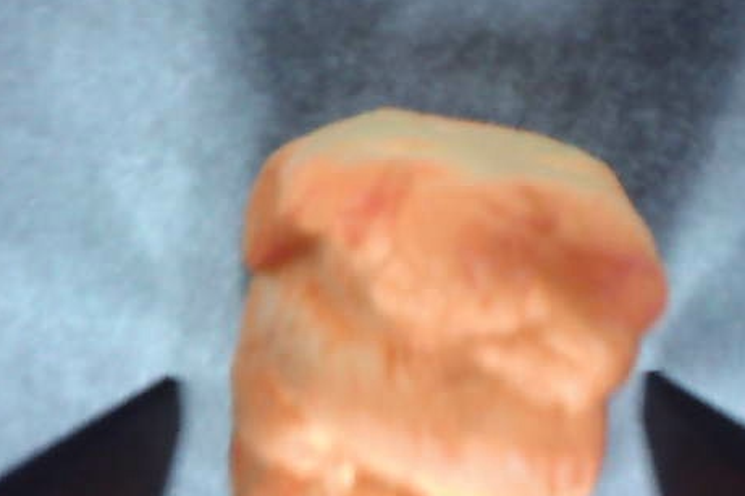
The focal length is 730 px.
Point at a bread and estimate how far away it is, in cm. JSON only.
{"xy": [445, 372], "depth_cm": 8.6}
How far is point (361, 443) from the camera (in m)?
0.09
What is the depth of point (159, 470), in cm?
11.3
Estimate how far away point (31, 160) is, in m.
0.14
